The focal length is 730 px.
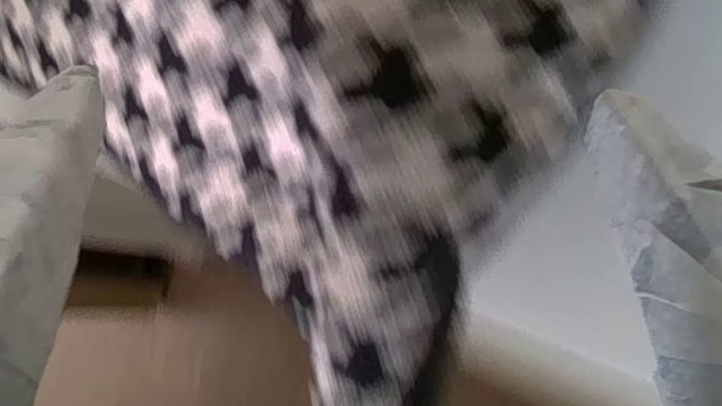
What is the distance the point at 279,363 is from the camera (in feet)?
2.79

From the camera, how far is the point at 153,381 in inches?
38.22

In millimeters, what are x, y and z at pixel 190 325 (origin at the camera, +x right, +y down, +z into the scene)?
(-224, 157, 939)

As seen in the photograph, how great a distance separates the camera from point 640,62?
0.700 ft

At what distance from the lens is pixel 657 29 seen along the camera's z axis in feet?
0.69

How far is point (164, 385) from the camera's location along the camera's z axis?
95.8cm

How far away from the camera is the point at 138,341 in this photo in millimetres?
998

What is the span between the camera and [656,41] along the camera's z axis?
0.21 m

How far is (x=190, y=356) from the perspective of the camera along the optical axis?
934mm

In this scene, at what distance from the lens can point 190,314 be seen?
0.94 m

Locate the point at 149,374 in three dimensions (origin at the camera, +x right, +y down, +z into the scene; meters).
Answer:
(-0.289, 0.231, 0.979)
